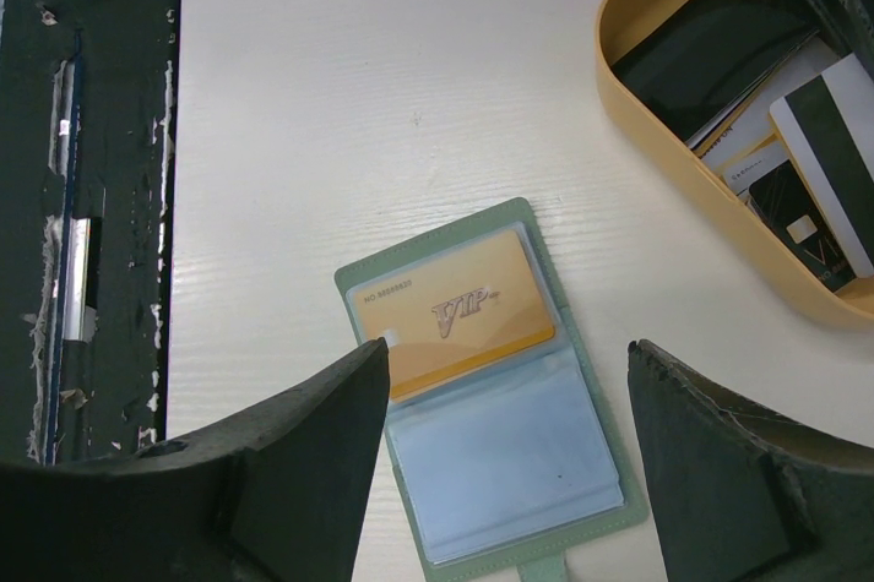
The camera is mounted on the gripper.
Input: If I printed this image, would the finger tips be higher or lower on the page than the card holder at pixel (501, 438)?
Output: In the image, the finger tips appear higher than the card holder at pixel (501, 438).
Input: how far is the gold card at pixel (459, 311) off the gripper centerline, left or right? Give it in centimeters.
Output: About 2.3 centimeters left, I think.
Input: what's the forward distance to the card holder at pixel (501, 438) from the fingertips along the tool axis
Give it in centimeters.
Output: 1.8 centimeters from the fingertips.
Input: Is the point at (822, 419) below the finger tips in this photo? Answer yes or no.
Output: Yes.
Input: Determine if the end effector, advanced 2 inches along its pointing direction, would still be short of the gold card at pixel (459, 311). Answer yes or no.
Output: yes
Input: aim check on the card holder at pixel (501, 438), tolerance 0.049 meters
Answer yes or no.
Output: no
